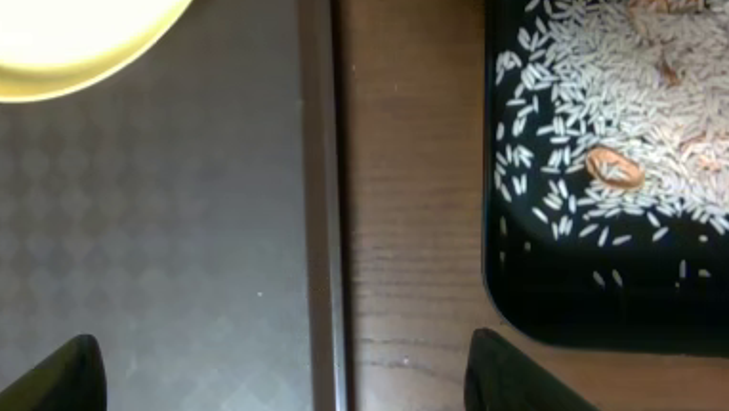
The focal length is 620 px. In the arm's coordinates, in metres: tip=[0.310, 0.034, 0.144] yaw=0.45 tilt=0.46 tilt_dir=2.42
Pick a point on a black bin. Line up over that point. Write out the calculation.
Black bin: at (701, 67)
Spot straight below the gripper: (347, 245)
Offset right in the image ≈ 0.122 m
Offset up in the image ≈ 0.067 m
Image right, in the arm's axes = (cos(yaw), sin(yaw)) = (cos(0.45), sin(0.45)) = (0.900, 0.435)
Image up, in the arm's axes = (-sin(yaw), cos(yaw)) = (-0.435, 0.900)
Move = offset right × image right + offset up × image up = 0.122 × (0.900, 0.435) + 0.067 × (-0.435, 0.900) = (0.081, 0.113) m
Target = tip + move = (0.310, 0.034) + (0.081, 0.113) = (0.391, 0.147) m
Distance to move = √(0.081² + 0.113²) = 0.139 m
Already lined up (within 0.02 m)? 0.139 ≥ 0.02, so no
